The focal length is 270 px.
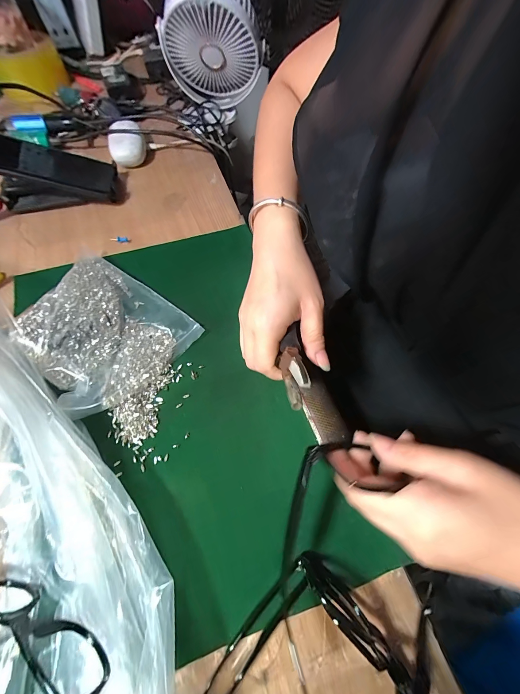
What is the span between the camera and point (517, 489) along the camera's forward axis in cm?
13.8

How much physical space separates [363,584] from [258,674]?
0.338 feet

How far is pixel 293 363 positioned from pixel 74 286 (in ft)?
0.923

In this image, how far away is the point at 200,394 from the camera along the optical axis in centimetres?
29.2

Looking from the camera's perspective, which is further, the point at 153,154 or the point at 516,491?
the point at 153,154

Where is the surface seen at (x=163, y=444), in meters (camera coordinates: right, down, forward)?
(-0.095, 0.096, 0.270)

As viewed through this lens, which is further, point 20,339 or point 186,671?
point 20,339

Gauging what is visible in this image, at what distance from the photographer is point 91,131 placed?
452 millimetres

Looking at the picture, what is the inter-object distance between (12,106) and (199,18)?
41.5 cm

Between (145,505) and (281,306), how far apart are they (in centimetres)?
21.4

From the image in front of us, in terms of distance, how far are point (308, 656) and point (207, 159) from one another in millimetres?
633

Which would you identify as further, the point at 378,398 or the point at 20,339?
the point at 378,398

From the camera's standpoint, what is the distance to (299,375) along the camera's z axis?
0.184 m

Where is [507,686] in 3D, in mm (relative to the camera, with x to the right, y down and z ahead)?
(379, 519, 420)

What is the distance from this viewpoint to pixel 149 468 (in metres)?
0.261

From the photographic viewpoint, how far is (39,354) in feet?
0.907

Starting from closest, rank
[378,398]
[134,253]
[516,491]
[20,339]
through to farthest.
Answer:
[516,491]
[20,339]
[378,398]
[134,253]

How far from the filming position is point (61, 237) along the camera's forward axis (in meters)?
0.375

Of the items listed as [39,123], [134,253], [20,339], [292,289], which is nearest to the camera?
[292,289]

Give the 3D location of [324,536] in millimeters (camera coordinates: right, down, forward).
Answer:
(57, 167, 241)

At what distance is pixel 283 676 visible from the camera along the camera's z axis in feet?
0.681

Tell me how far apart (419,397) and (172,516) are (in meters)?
0.281

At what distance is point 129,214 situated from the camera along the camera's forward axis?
396 mm
